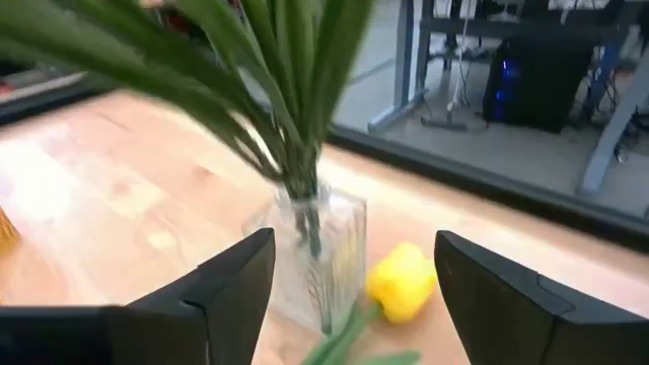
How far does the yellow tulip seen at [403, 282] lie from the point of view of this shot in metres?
0.19 m
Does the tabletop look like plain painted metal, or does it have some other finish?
It has a light wood finish with a faint pattern of planks or blocks.
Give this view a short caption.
Greenery in a clear vase beside a yellow flower
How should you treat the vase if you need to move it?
Grip it gently and keep it upright.
